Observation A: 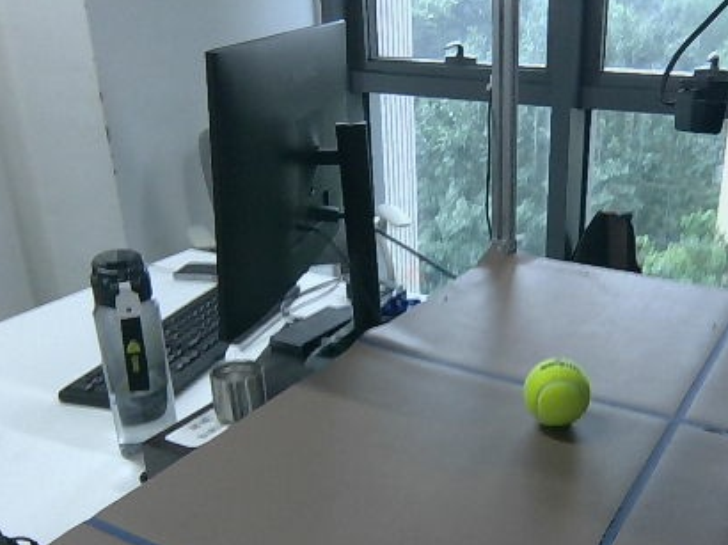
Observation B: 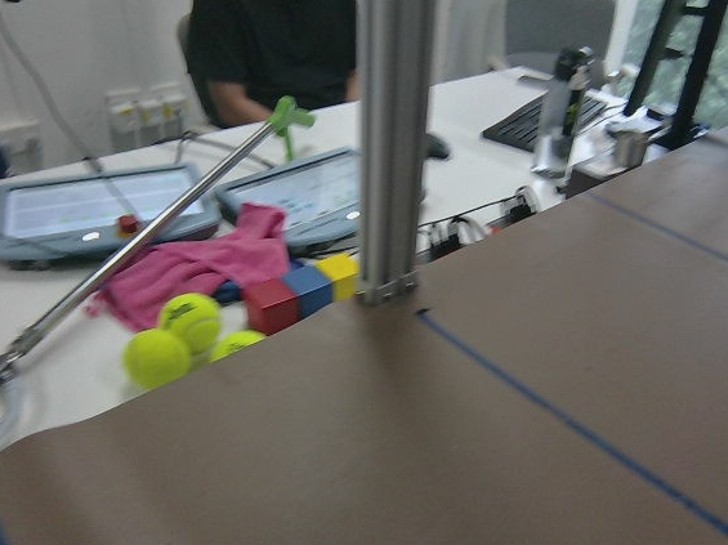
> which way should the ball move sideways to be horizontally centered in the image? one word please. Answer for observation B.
right
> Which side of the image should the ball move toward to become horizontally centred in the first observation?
left
